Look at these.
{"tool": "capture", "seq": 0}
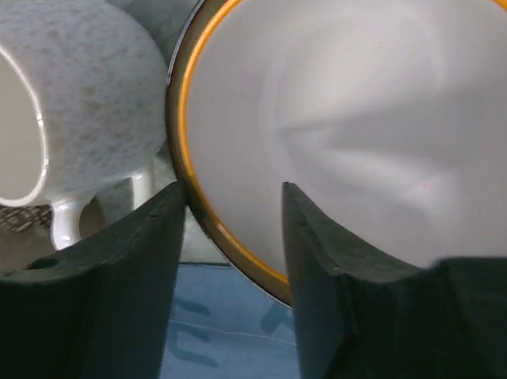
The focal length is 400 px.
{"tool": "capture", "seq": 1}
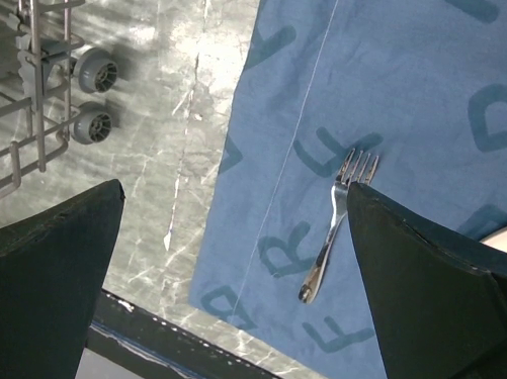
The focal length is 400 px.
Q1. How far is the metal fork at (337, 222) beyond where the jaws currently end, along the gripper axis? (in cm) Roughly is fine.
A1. about 7 cm

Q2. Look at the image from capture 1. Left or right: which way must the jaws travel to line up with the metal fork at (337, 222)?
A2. right

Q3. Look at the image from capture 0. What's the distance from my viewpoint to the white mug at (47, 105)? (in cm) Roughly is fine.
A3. about 14 cm

